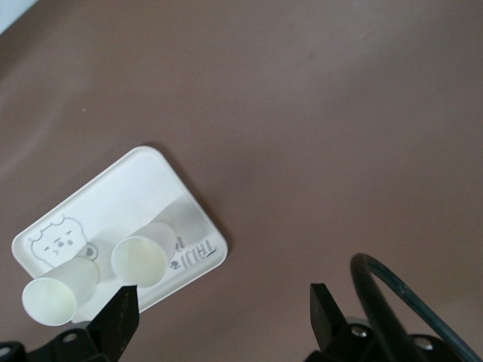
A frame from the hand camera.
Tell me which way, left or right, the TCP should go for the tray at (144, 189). Left
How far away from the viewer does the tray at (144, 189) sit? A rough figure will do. Around 45cm
